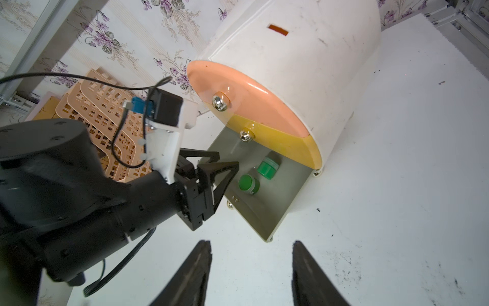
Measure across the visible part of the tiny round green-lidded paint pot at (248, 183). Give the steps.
Actual span ≈ 4.4 cm
Edges: (239, 179), (258, 190)
Span in the image = sqrt((258 - 239)^2 + (190 - 179)^2) = 22 px
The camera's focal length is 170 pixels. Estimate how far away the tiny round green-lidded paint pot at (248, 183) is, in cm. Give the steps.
Depth = focal length * actual span / span in the image = 170 * 4.4 / 22 = 34.0 cm
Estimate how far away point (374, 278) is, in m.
0.236
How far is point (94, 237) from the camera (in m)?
0.156
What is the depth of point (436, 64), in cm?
30.7
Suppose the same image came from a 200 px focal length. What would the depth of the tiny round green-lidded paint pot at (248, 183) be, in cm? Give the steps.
Depth = focal length * actual span / span in the image = 200 * 4.4 / 22 = 40.0 cm
